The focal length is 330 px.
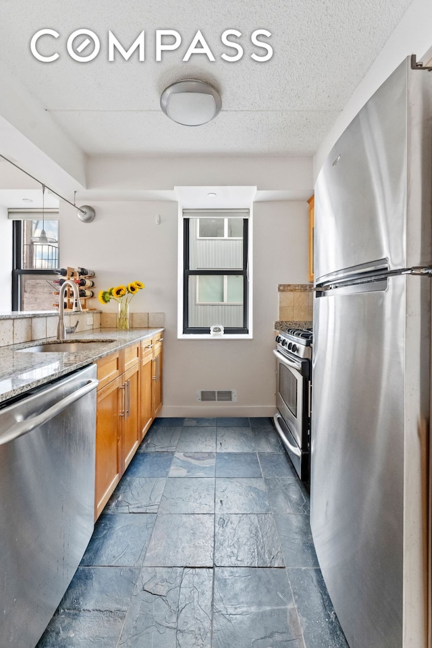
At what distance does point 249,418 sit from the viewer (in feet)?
11.0

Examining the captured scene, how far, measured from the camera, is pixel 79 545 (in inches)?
51.6

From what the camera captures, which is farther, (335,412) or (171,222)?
(171,222)

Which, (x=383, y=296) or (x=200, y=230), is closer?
(x=383, y=296)

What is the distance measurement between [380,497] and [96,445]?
3.98 feet

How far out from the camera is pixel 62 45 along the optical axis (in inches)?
67.7

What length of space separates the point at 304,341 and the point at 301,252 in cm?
139

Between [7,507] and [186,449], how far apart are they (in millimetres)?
1843

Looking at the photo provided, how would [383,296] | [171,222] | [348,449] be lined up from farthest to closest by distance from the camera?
[171,222]
[348,449]
[383,296]

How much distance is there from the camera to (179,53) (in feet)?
5.79

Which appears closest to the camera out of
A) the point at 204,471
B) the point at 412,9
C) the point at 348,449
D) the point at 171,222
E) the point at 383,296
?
the point at 383,296

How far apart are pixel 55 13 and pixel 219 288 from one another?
2.64 meters

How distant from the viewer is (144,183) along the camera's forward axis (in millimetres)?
3018

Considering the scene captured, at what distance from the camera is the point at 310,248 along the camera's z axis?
3242 millimetres

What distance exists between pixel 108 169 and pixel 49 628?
10.2ft

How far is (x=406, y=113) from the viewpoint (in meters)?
0.73

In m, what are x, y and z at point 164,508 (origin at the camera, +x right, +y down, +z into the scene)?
(-0.28, 1.02, 1.82)

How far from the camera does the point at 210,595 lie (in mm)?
1269

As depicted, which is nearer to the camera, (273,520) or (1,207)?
(273,520)

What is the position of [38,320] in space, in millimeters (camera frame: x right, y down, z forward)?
(-1189, -25, 2215)

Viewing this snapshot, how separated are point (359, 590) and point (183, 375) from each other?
8.47ft

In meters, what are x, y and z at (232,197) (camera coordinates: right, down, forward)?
(0.16, -1.25, 3.27)

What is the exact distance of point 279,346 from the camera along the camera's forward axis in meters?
3.00
